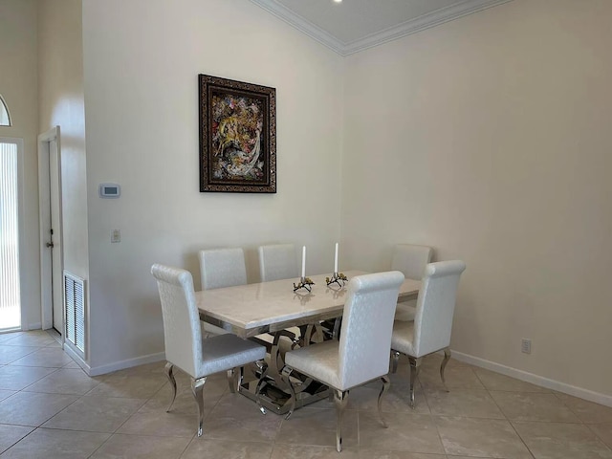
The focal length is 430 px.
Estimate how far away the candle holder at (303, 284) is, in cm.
332.8
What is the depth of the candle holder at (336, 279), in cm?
349.0
